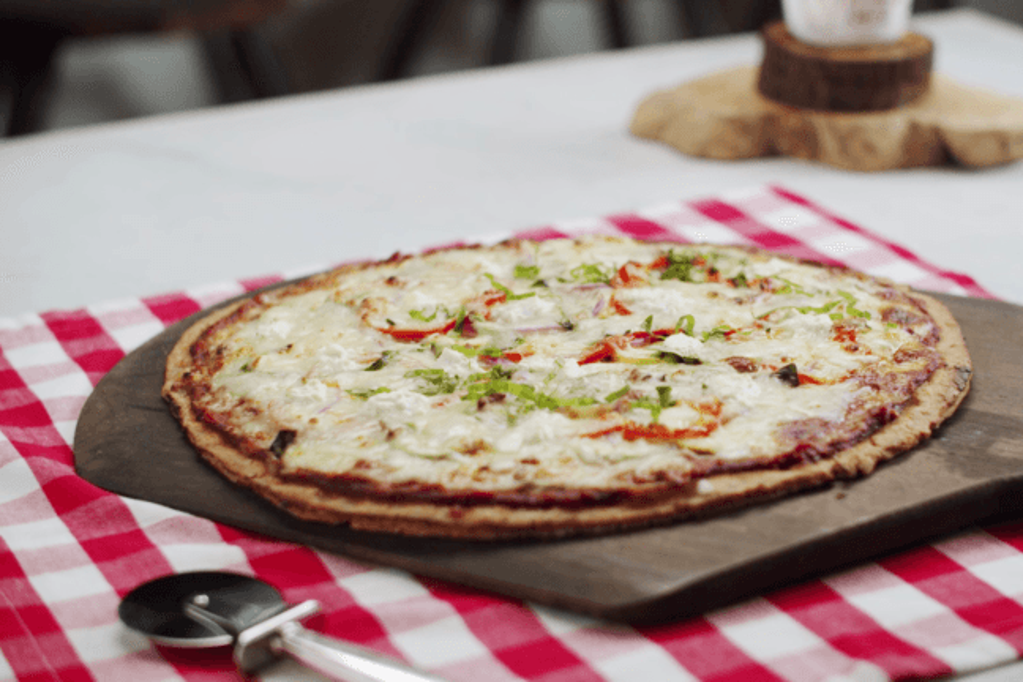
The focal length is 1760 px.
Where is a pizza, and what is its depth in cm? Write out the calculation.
Pixel: (562, 382)
Edges: (171, 401), (966, 363)
Size in the image = sqrt((966 - 171)^2 + (401 - 363)^2) = 796 px
Real size ≈ 30.3 cm
Distance from the camera = focal length * real size / size in the image = 1760 * 30.3 / 796 = 67.0 cm
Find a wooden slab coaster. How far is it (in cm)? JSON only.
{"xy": [845, 133], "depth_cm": 103.0}
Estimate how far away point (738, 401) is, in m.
0.65
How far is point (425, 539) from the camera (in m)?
0.60
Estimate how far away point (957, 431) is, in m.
0.66
